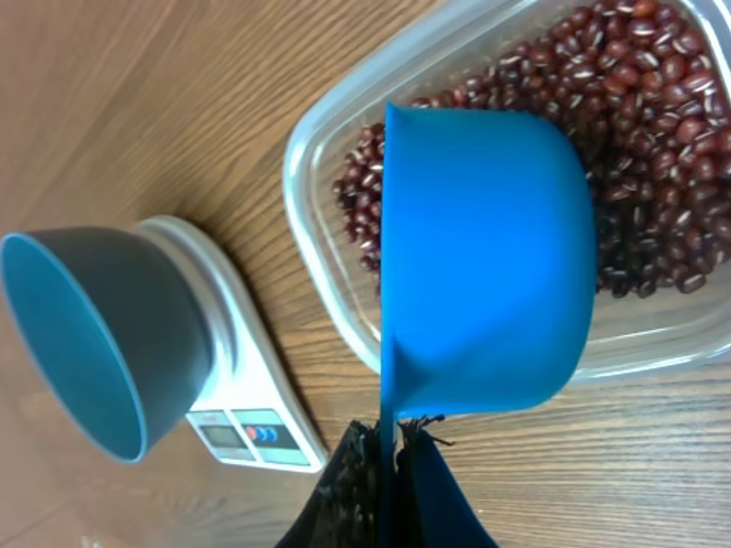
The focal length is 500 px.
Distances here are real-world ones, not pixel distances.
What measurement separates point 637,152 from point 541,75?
0.038m

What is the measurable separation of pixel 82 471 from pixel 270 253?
75.0 centimetres

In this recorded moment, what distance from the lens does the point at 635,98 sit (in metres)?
0.137

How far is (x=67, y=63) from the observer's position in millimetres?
412

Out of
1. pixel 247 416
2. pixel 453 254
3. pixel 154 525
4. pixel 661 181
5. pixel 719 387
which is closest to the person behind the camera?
pixel 453 254

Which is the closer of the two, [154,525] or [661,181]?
[661,181]

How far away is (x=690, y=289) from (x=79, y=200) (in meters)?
0.512

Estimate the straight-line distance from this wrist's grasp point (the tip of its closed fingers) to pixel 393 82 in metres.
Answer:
0.114

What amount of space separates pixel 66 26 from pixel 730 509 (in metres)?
0.523

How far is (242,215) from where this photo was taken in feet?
1.116

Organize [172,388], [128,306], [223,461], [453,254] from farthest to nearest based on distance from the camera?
[223,461]
[172,388]
[128,306]
[453,254]

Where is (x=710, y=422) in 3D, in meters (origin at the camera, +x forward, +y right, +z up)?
(0.195, 0.144, -0.062)

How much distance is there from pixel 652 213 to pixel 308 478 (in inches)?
13.81

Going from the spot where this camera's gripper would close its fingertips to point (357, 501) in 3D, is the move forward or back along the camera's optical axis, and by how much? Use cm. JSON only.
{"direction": "back", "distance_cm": 3.0}

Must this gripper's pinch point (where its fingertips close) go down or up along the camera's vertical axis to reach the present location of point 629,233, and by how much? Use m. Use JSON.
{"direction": "up", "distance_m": 0.048}

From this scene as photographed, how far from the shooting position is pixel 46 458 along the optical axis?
0.999 meters

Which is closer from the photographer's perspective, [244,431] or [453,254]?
[453,254]

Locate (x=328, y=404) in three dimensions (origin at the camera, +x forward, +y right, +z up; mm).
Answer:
(357, -26, -93)

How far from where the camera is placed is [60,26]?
39.9 centimetres

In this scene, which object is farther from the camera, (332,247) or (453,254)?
(332,247)

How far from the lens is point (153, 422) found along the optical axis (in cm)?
30.1

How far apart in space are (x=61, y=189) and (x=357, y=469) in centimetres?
53.5

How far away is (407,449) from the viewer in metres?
0.080

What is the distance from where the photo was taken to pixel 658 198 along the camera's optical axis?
143mm

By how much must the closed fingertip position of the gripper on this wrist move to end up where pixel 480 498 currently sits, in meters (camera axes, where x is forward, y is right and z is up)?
(0.200, 0.063, -0.102)

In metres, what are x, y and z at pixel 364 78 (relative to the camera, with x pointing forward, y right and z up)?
(0.154, 0.000, 0.061)

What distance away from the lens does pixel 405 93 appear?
0.167 metres
